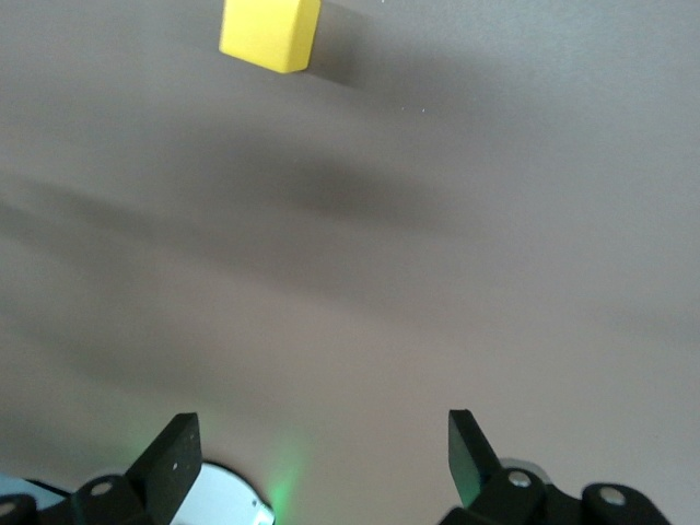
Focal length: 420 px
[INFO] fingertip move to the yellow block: left by 1.8 inches, up by 7.9 inches, forward by 5.7 inches
